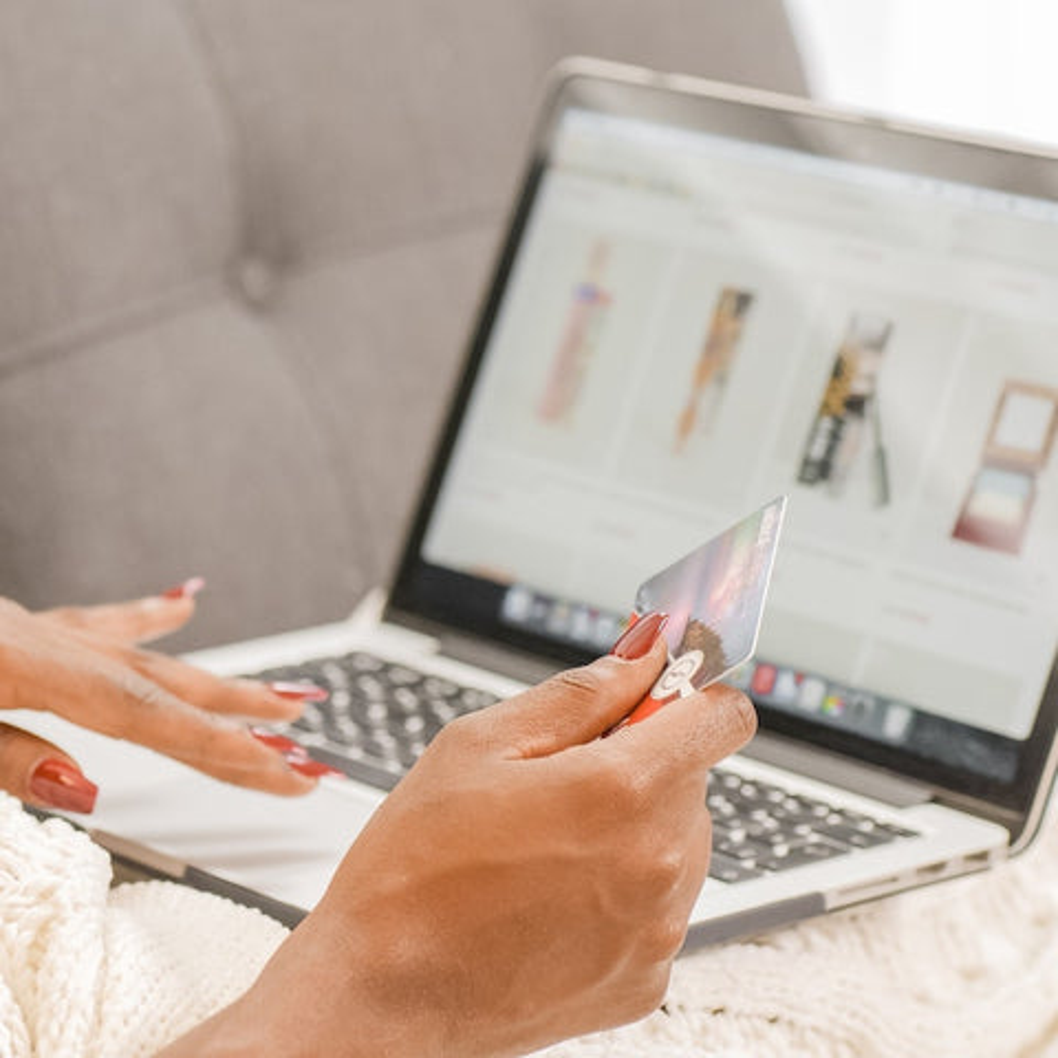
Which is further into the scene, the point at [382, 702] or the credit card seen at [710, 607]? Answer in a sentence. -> Of the point at [382, 702] and the credit card seen at [710, 607], the one farther from the camera is the point at [382, 702].
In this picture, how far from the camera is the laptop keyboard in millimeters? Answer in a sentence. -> The range from the camera to the laptop keyboard is 806mm.
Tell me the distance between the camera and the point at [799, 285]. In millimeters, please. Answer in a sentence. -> The picture puts the point at [799, 285] at a depth of 807mm.
